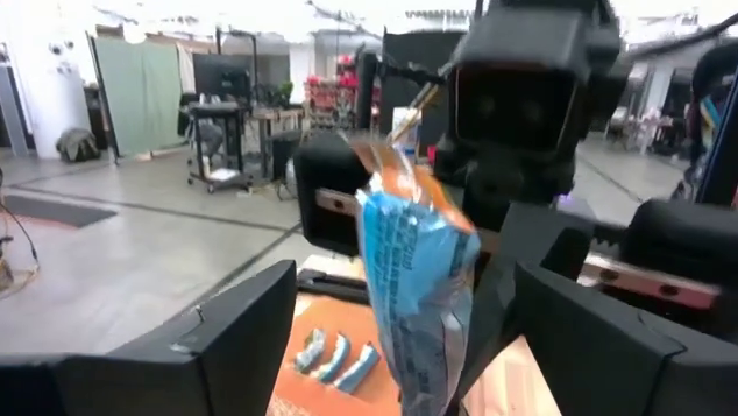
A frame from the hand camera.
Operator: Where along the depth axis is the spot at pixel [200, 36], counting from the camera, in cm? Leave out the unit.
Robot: 441.6
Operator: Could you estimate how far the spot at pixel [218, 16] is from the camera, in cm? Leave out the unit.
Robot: 439.4
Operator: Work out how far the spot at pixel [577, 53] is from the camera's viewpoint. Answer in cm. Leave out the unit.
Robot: 12.1
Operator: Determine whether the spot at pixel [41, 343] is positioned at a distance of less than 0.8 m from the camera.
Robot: No
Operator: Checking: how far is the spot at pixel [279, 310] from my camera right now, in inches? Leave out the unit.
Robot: 3.5
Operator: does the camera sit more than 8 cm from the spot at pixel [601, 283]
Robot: Yes
